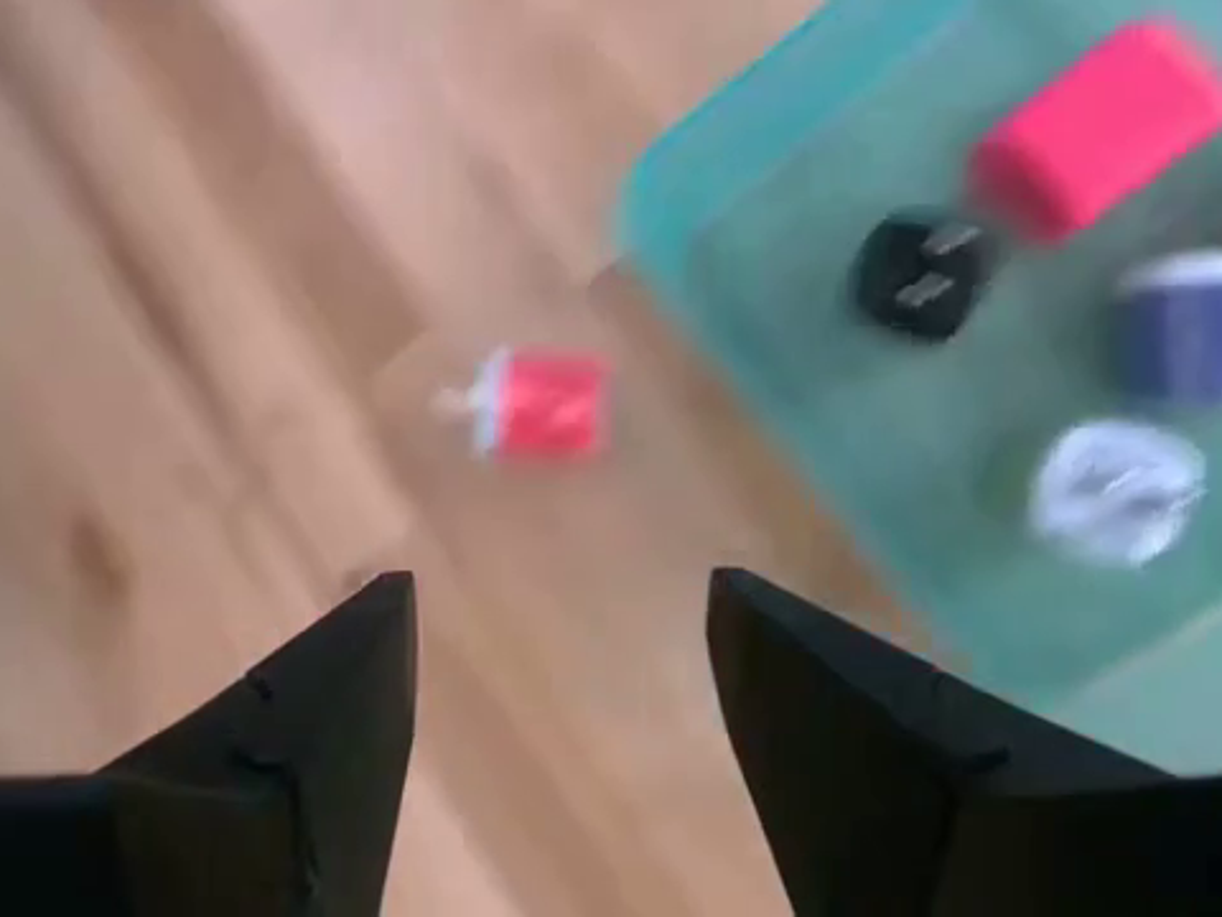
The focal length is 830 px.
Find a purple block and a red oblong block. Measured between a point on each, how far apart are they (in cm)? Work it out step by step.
Purple block: at (1205, 322), depth ≈ 18.8 cm
Red oblong block: at (1101, 115), depth ≈ 18.5 cm
Offset across the image ≈ 5.3 cm
Depth offset = 18.8 − 18.5 = 0.3 cm
Straight-line distance = √(offset across the image² + depth offset²) = √(5.3² + 0.3²) = 5.3 cm
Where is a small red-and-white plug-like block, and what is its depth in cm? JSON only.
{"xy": [535, 403], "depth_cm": 22.4}
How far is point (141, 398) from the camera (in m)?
0.286
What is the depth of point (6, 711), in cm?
30.3
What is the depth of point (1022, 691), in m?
0.227
